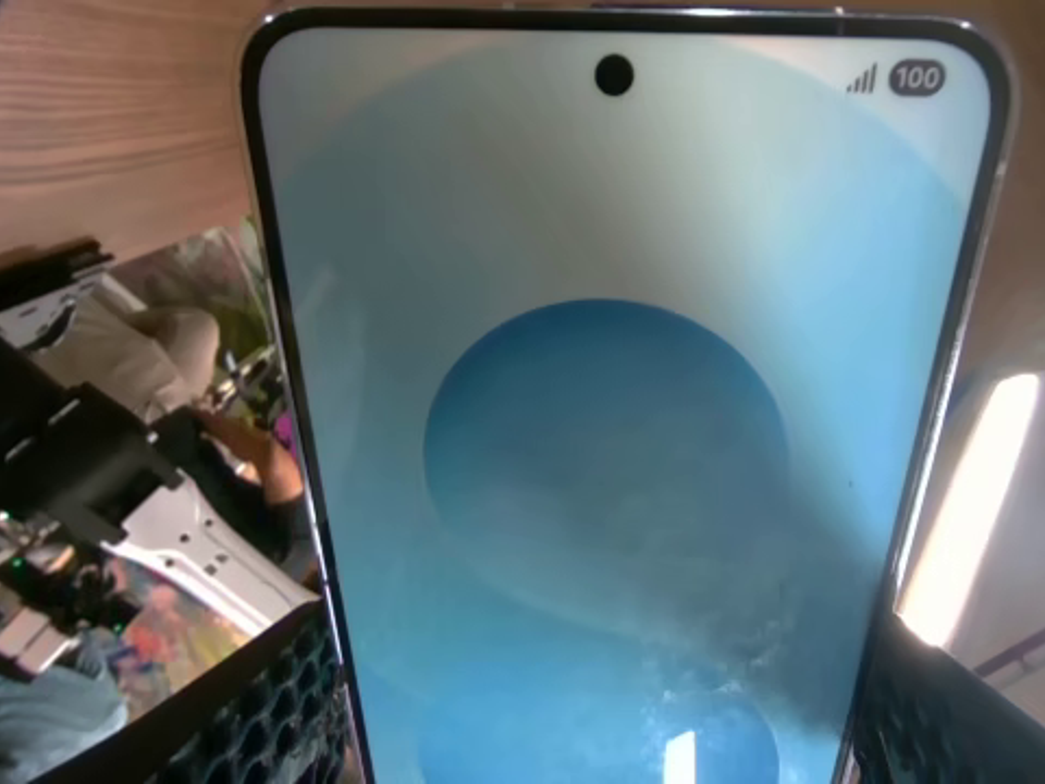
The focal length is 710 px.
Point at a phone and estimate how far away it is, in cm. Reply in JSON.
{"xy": [628, 214], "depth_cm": 7.1}
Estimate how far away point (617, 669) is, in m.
0.096
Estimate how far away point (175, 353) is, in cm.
163.0
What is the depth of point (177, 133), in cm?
50.9
